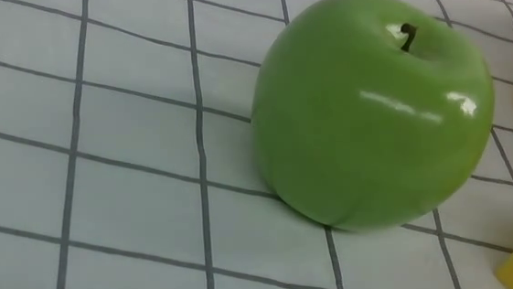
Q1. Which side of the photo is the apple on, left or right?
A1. Right

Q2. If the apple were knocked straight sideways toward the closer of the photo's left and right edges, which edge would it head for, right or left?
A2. Right

